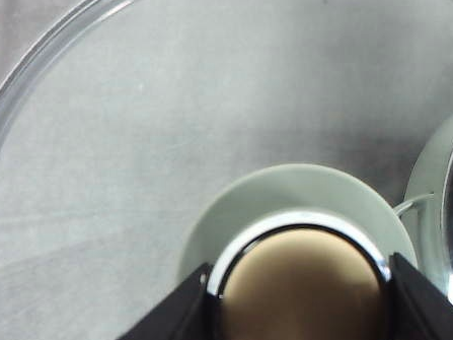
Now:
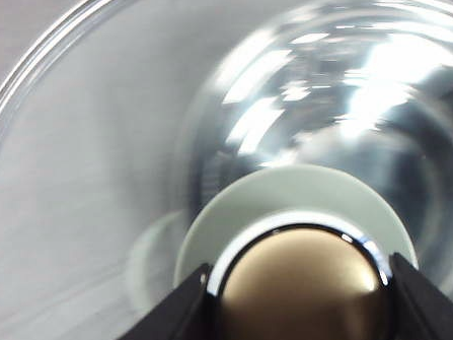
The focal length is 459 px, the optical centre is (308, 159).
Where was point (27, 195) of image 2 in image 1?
[248, 130]
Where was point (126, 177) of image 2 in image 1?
[336, 140]
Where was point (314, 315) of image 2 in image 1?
moved
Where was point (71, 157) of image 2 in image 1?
[293, 107]
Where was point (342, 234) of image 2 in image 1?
moved
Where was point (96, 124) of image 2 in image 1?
[322, 83]
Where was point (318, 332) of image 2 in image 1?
moved
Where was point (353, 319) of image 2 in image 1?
moved
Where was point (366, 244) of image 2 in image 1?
moved
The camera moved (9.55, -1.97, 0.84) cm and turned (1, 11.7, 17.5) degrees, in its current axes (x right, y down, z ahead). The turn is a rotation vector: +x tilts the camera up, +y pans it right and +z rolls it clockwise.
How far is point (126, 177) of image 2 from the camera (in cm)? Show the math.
Same point in image 1: (336, 140)
Lens distortion: small
Without the rotation = (336, 140) rotated by (-1, -11.7, -17.5) degrees = (237, 155)
Parallax in x = 237 − 126 = 111 px
Pixels from centre = 237 − 308 = -71 px
Depth = (focal length × move right − pixels from centre × move ahead) / parallax = (459 × 9.55 − (-71) × 0.84) / 111 = (4383.45 − (-59.64)) / 111 = 4443.09 / 111 = 40.0 cm
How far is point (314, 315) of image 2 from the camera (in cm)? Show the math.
Same point in image 1: it moved, so can't triangulate
Depth by eye ≈ 10.2 cm
